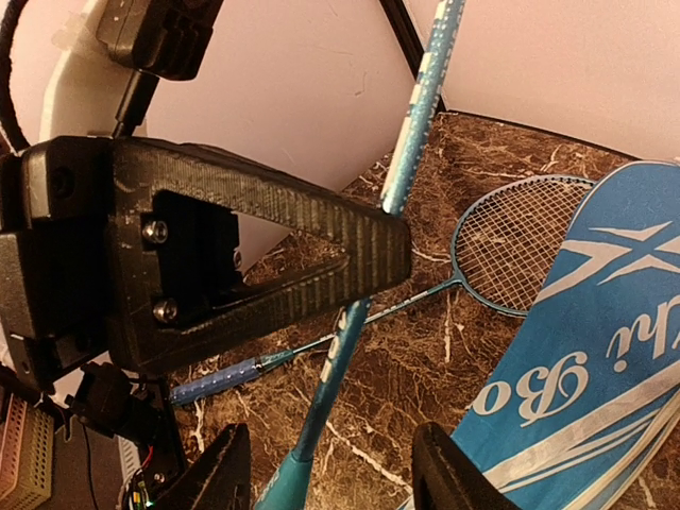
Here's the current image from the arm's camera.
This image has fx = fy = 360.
> Numbering them 1 and 2 from the right in this photo, which gets number 1, the thin blue-handled racket @ <508, 234> or the thin blue racket @ <284, 493>?
the thin blue-handled racket
> Pulled directly away from the camera, would the thin blue racket @ <284, 493> lead the way ahead of the thin blue-handled racket @ <508, 234>?
no
> Before grasping, the arm should get the thin blue-handled racket @ <508, 234> into the image centre. Should the camera yaw right or left?
right
> From the wrist camera's view, if the gripper slides right, is it moving toward or away from the blue handle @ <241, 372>?
away from
> Does the thin blue racket @ <284, 493> fall short of being as far from the camera as the blue handle?
yes
